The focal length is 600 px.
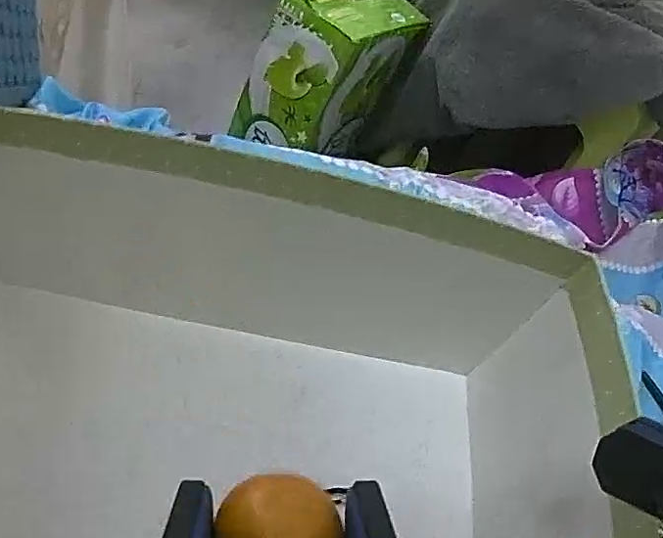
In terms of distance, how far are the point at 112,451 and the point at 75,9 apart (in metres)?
0.49

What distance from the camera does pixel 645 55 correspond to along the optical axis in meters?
0.53

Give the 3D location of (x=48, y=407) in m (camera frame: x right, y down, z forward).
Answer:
(-0.118, 0.056, 0.227)

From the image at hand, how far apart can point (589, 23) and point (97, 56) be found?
54.2 centimetres

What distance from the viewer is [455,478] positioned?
0.27m

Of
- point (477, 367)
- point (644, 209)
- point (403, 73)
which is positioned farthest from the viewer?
point (403, 73)

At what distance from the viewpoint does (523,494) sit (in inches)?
9.10

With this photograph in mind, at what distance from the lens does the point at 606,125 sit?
0.62 m

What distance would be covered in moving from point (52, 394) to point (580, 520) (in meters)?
0.22

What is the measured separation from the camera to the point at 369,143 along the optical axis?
2.817 feet

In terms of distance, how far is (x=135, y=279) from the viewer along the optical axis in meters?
0.25

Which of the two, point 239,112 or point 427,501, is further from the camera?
point 239,112

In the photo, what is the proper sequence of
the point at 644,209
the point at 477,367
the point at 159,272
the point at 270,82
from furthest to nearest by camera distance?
1. the point at 270,82
2. the point at 644,209
3. the point at 477,367
4. the point at 159,272

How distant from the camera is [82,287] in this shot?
252mm

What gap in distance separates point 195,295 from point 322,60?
0.47 meters

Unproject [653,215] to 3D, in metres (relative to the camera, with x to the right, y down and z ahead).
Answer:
(0.365, -0.070, 0.613)

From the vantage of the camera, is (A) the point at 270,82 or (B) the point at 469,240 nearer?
(B) the point at 469,240

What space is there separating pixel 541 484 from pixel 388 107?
26.15 inches

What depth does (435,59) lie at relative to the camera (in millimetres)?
699

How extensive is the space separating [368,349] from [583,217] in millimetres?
431

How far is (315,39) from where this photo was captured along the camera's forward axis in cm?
64.1

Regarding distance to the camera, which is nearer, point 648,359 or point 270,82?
point 648,359

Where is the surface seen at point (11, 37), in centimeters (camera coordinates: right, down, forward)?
(-15.0, -11.7, 24.7)
